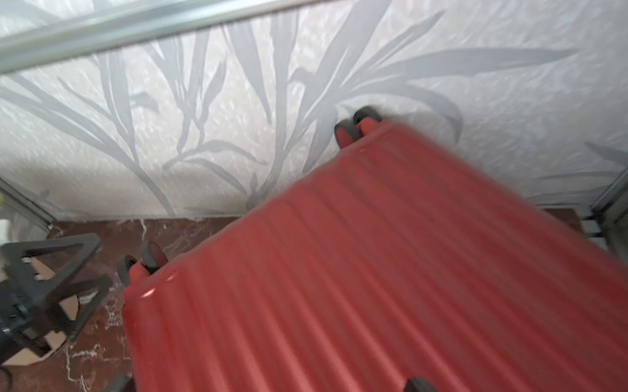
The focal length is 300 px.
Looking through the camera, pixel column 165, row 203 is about 25.7 in away.
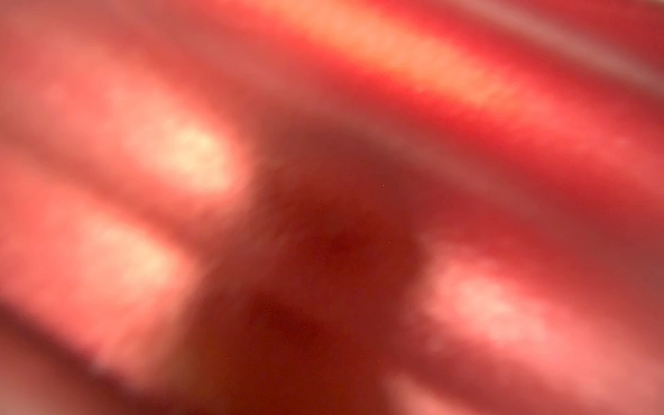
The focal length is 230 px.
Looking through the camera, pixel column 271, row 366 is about 1.6 in away.
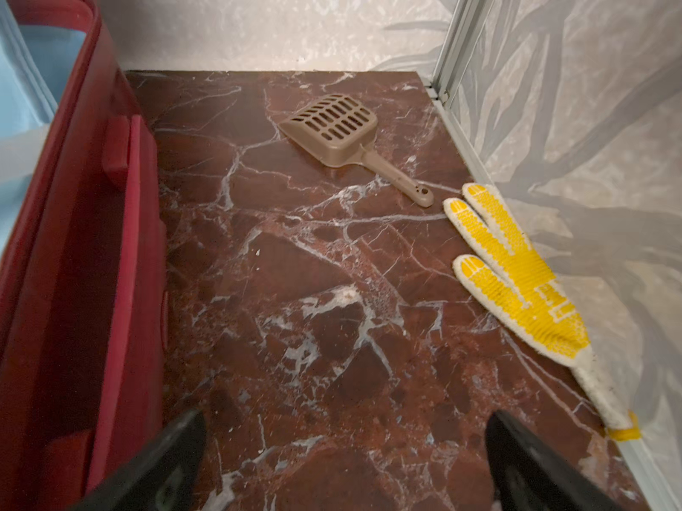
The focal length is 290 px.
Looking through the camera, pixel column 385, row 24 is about 16.0 in away.
